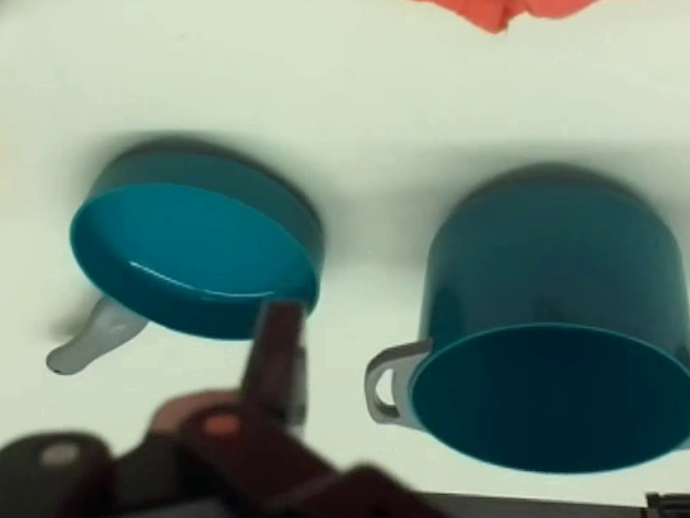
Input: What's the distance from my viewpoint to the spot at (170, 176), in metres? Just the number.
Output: 0.380
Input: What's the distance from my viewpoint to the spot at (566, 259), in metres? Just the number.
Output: 0.342
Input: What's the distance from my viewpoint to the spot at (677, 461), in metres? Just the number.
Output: 0.550
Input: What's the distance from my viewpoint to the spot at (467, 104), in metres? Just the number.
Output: 0.353
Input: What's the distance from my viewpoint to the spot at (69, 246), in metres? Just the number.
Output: 0.465
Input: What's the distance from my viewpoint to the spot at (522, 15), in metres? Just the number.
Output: 0.318
